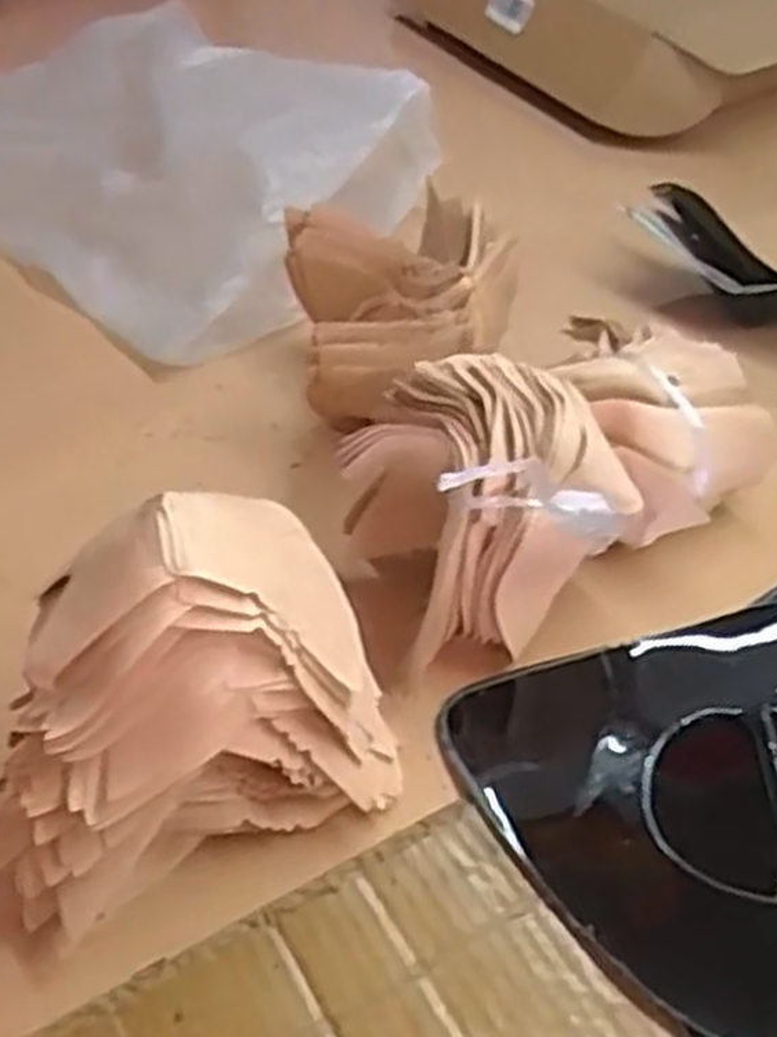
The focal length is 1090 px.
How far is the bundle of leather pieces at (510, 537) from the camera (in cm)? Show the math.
Endpoints: (412, 365), (525, 648)
Real size ≈ 14.2 cm
Apparent size = √((525 − 412)² + (648 − 365)²) = 305 px
Distance = focal length × real size ÷ apparent size = 1090 × 14.2 ÷ 305 = 50.7 cm
